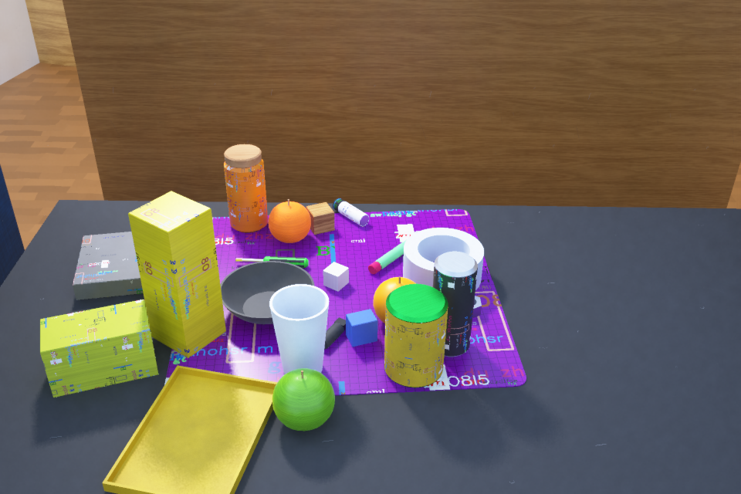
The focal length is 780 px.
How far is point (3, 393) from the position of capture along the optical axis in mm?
952

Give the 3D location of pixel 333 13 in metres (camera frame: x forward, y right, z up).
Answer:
(1.376, -0.066, 0.410)

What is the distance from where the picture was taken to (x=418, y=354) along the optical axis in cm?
92.8

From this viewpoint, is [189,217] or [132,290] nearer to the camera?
[189,217]

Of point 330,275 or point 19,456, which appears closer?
point 19,456

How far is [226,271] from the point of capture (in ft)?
3.822

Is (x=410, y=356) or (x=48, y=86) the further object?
(x=48, y=86)

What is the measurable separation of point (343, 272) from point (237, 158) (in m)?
0.242

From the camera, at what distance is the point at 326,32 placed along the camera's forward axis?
4.579ft

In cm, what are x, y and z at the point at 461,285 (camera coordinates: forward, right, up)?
(94.3, 11.0, -4.7)

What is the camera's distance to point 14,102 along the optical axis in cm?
381.0

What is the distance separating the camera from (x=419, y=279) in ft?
3.634

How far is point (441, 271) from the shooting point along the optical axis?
94.3 cm

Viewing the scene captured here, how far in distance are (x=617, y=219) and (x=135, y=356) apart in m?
0.797

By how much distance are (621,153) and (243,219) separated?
2.487ft

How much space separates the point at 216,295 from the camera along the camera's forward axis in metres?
1.007

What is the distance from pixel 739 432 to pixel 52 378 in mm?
807

